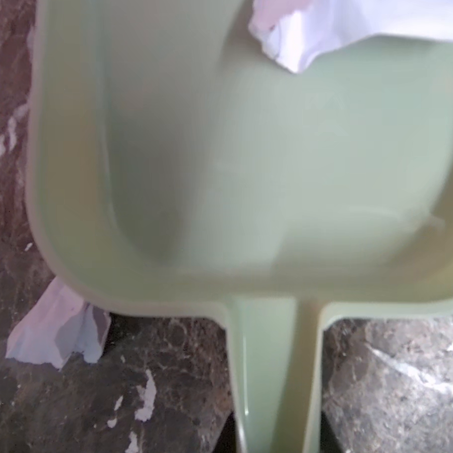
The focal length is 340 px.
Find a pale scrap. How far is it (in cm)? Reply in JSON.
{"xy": [57, 332], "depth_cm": 12.8}
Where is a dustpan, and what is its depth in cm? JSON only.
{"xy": [247, 157], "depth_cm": 10.1}
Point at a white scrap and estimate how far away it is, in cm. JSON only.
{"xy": [366, 7], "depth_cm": 9.2}
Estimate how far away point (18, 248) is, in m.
0.138
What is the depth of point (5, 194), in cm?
13.6
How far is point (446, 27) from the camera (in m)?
0.091
